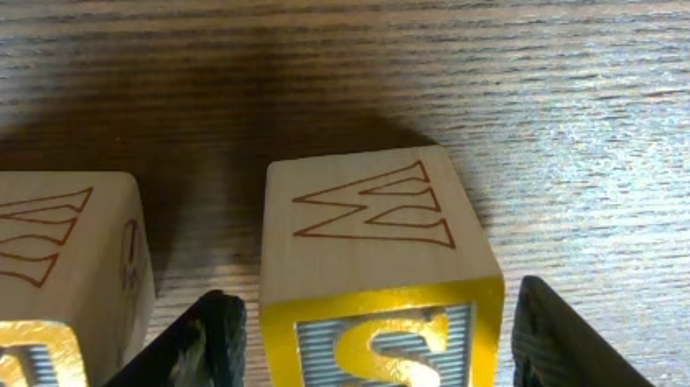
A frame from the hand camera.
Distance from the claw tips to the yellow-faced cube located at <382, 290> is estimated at 35mm.
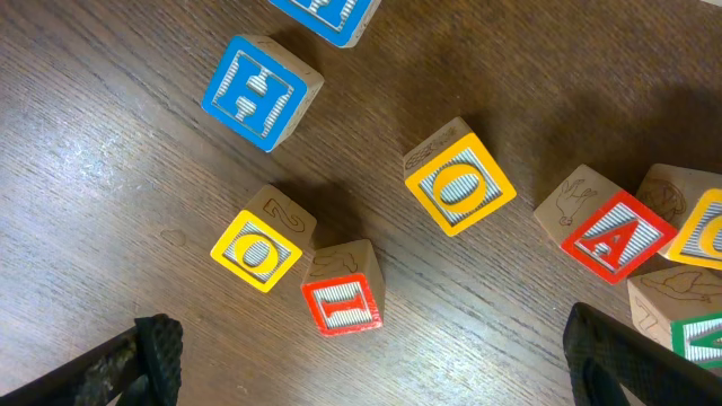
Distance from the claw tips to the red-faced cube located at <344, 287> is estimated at 61mm.
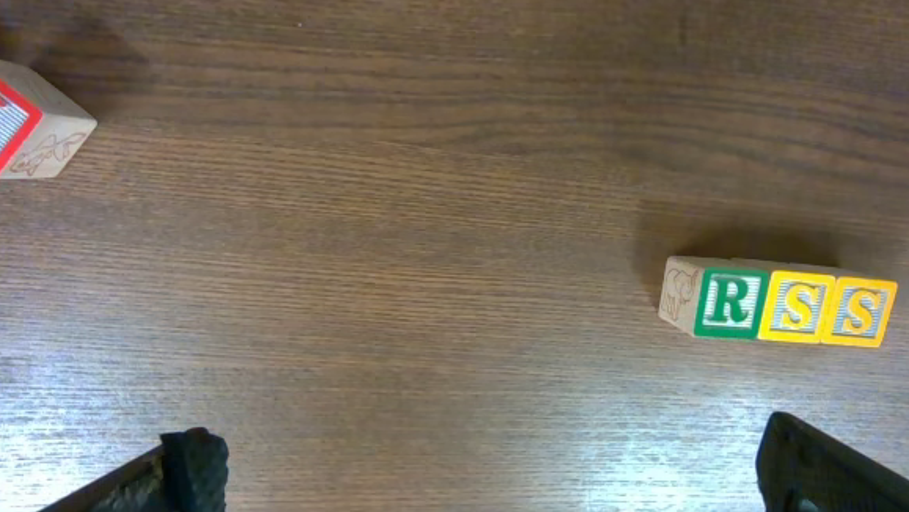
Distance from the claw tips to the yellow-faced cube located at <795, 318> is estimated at 182mm.
